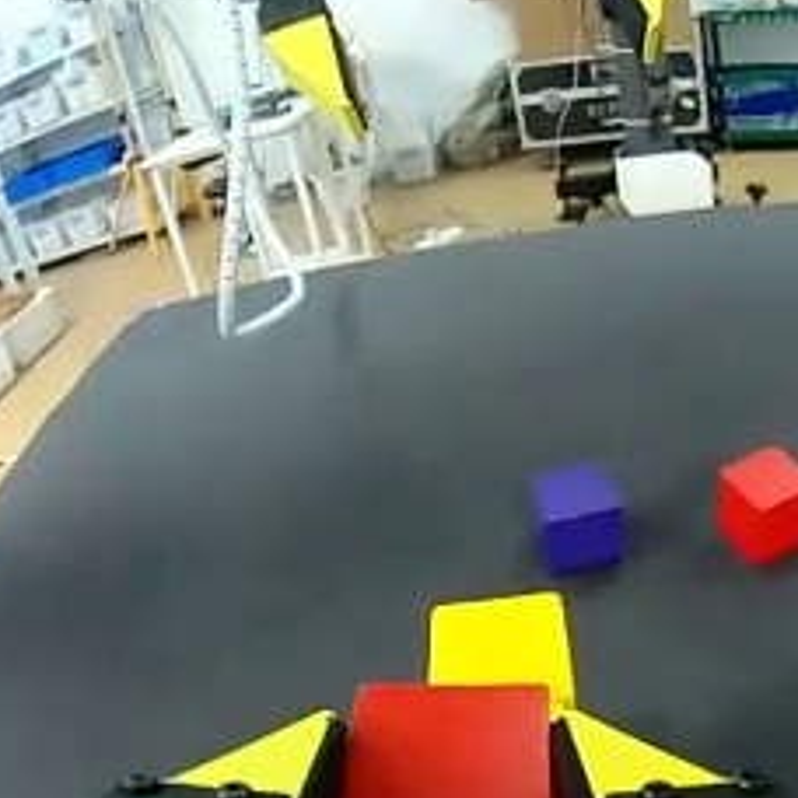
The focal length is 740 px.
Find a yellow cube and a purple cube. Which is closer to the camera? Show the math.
Yellow cube: at (509, 638), depth ≈ 15.8 cm
Purple cube: at (579, 505), depth ≈ 28.3 cm
Compare the depths: 15.8 < 28.3
Closer: yellow cube
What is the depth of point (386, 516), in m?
0.34
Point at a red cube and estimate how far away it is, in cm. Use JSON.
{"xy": [768, 495], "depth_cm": 26.7}
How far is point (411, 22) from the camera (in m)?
3.56
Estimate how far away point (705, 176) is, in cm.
225.4
